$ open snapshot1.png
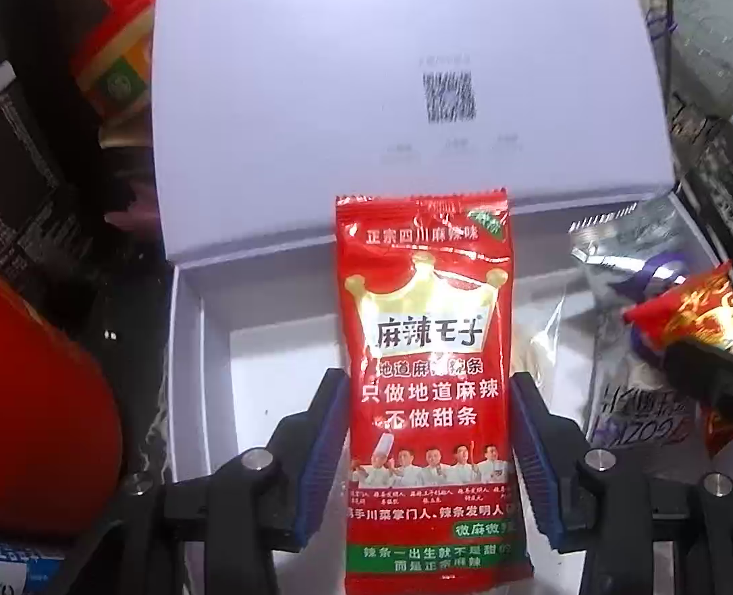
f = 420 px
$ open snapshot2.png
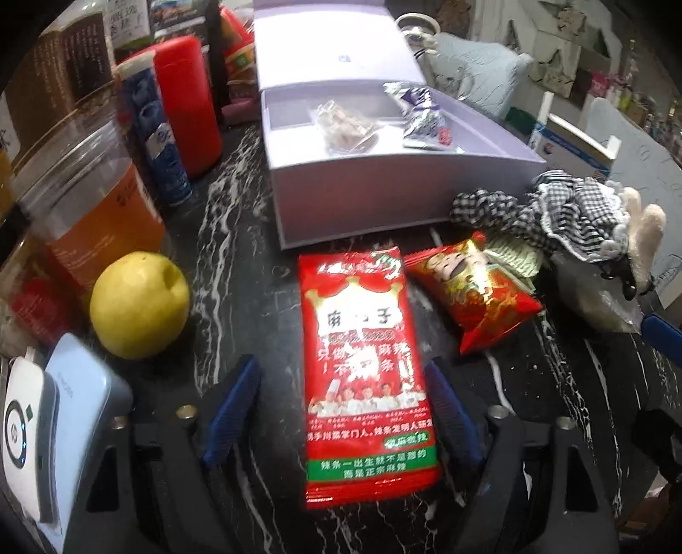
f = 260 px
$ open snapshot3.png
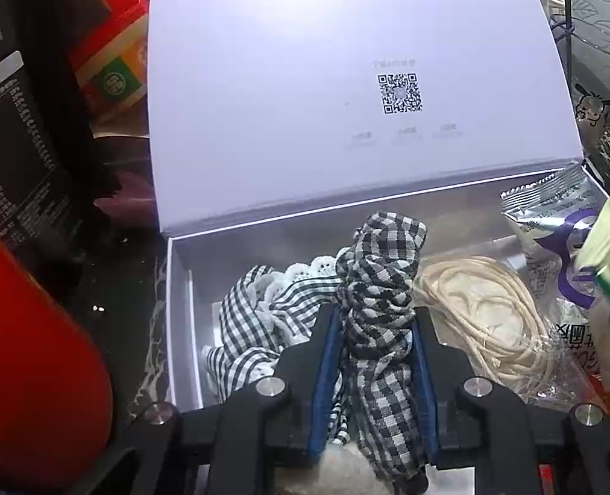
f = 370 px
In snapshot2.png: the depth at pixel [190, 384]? 0.11 m or so.
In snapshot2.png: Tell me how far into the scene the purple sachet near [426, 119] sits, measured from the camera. The depth is 0.24 m.
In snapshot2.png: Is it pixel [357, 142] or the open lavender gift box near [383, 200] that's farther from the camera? The more distant is pixel [357, 142].
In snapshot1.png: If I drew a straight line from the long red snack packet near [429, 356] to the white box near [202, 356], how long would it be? The distance is about 0.09 m.
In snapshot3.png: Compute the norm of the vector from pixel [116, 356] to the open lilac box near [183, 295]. Somewhere around 0.07 m.
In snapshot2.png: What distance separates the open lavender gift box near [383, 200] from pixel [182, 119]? approx 0.20 m
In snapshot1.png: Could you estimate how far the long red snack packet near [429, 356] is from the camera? The long red snack packet near [429, 356] sits about 0.12 m away.
